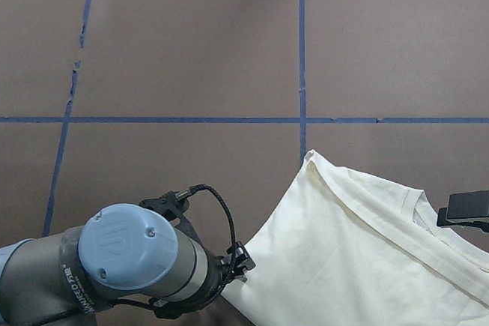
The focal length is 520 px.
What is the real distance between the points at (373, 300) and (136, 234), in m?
0.42
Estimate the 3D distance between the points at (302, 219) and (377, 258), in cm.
13.1
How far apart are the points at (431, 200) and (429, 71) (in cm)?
24.4
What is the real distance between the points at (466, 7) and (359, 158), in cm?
37.3
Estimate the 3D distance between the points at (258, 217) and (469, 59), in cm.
47.2
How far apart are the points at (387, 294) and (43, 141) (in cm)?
62.2
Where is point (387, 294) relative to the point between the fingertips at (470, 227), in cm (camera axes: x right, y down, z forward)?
-7.2, 11.5, 17.8
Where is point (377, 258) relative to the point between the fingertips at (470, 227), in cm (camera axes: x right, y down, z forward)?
-8.4, 6.4, 19.9
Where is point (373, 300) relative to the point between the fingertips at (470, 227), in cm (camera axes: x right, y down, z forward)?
-9.4, 12.4, 17.0
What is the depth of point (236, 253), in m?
0.68
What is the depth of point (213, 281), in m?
0.62
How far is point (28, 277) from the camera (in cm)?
48.3
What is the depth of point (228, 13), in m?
0.98
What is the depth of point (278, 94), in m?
0.92
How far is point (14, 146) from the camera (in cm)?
87.5
